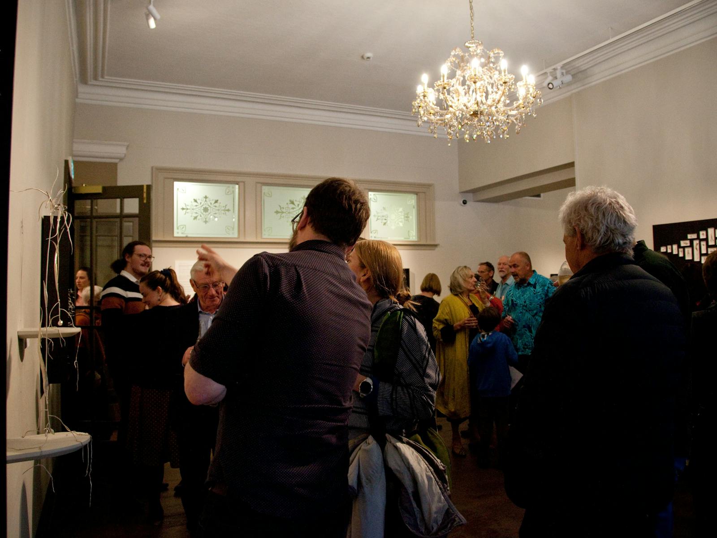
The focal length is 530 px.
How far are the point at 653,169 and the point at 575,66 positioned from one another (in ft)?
5.04

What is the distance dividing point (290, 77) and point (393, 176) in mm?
2161

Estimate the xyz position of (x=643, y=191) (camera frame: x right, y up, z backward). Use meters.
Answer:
(2.86, 0.78, -5.35)

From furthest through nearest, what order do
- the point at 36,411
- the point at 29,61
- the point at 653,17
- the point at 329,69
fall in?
1. the point at 329,69
2. the point at 653,17
3. the point at 36,411
4. the point at 29,61

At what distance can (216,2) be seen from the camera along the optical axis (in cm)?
471

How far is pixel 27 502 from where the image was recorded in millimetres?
2314

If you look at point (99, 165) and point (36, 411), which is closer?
point (36, 411)

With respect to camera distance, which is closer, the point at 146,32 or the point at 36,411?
the point at 36,411

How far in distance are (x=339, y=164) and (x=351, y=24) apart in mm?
2539

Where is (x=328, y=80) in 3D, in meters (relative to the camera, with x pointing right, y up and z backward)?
(-0.36, 2.30, -6.52)

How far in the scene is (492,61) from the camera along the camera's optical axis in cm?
467

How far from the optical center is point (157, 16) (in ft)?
14.2

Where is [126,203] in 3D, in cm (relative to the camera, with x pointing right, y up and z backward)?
(-213, 60, -491)

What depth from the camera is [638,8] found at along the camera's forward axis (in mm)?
4918

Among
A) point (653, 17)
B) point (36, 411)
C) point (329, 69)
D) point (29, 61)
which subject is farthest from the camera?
point (329, 69)

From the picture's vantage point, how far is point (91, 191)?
4527 millimetres

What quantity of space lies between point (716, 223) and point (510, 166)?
293 centimetres

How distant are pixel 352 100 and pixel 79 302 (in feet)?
13.8

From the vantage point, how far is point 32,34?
2.13 m

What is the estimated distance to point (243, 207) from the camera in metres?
7.01

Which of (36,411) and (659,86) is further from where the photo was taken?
(659,86)

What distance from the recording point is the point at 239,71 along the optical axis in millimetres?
6207

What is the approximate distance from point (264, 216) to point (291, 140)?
111 cm
